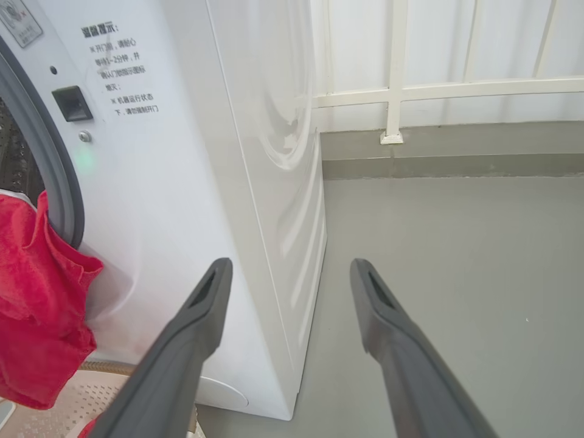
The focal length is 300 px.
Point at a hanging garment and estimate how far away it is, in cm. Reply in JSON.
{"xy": [14, 274], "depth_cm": 29.8}
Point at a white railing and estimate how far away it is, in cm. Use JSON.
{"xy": [397, 91], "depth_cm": 96.7}
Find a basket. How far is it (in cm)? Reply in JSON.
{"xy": [75, 401], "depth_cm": 46.8}
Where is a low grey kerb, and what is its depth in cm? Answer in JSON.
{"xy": [500, 159], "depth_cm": 90.4}
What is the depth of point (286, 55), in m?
0.358
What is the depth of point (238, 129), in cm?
23.2
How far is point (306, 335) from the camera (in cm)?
54.6
